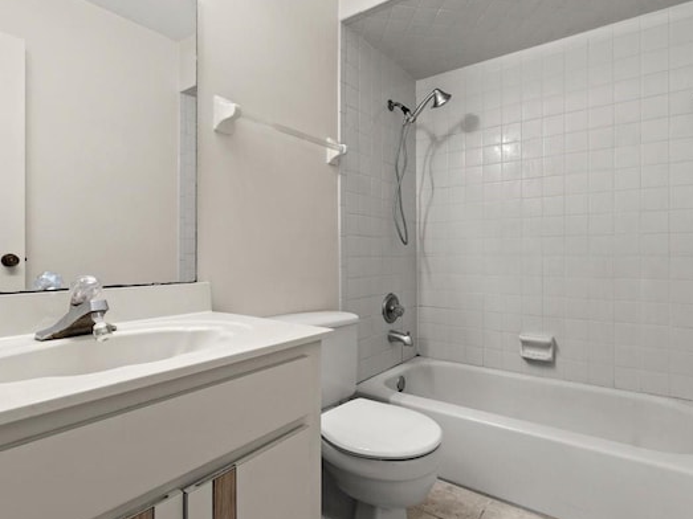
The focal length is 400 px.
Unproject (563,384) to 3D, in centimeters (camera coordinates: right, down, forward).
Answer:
(109, 62, 197)

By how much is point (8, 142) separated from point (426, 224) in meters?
2.01

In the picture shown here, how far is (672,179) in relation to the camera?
176 centimetres

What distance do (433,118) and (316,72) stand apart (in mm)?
941

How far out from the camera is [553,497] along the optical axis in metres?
1.43

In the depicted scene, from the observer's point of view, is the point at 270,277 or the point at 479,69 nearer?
the point at 270,277

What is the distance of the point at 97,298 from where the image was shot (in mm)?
899

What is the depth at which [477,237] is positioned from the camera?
2.30 m

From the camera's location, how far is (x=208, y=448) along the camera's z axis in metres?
0.70

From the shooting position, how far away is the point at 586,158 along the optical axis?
1.96 metres

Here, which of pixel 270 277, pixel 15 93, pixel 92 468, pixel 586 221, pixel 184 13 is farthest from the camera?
pixel 586 221

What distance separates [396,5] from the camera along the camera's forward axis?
5.89 ft

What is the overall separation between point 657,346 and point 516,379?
66 centimetres

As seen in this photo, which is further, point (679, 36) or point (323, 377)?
point (679, 36)

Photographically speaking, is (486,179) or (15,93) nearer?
(15,93)

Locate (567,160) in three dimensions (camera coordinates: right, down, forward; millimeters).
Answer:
(1137, -507, 2012)

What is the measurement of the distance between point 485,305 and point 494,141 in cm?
93

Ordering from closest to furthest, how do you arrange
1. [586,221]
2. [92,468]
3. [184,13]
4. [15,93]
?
[92,468]
[15,93]
[184,13]
[586,221]

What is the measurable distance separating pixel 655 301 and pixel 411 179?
4.61 ft

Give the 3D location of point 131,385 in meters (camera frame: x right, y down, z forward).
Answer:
(-0.31, 0.18, 0.60)

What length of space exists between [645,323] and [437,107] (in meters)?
1.58

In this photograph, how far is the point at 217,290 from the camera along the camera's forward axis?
140 centimetres

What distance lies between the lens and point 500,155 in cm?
221
